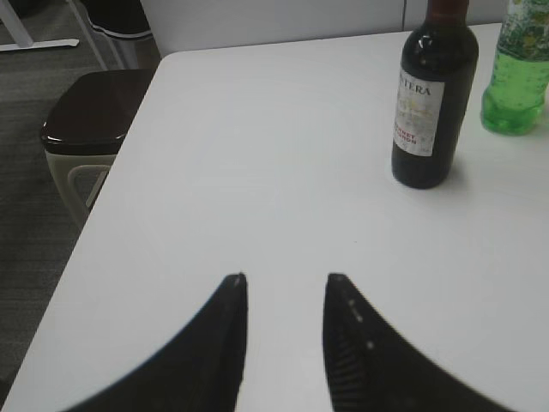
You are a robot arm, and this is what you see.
Input: Estimate the distance from the fingertips to the wine bottle at (441,49).
Output: 30.4 cm
Input: Specify the displacement of the fingertips to the green bottle at (513,99), resolved along the gripper's left-right, up-down and forward-back axes.
Output: 25.3 cm right, 0.6 cm up, 37.1 cm forward
